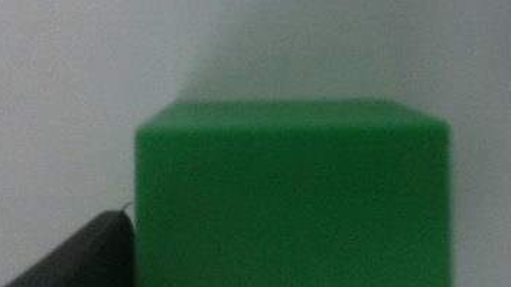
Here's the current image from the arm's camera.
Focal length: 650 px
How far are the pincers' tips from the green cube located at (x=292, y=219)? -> About 1.5 cm.
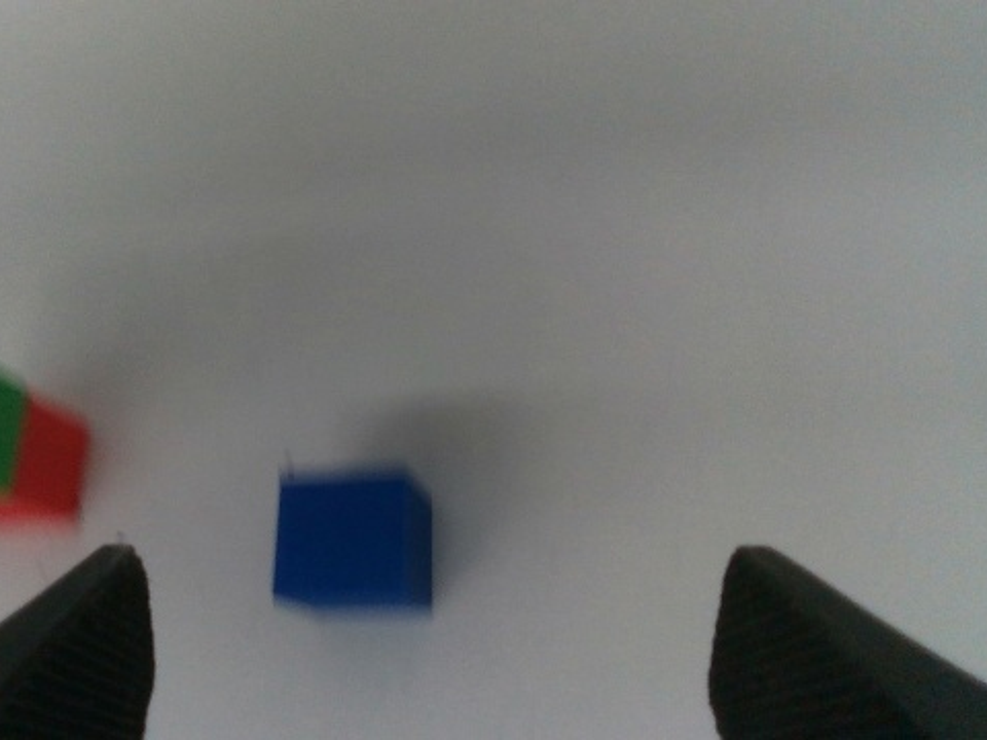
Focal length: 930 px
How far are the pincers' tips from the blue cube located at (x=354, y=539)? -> About 21.8 cm.
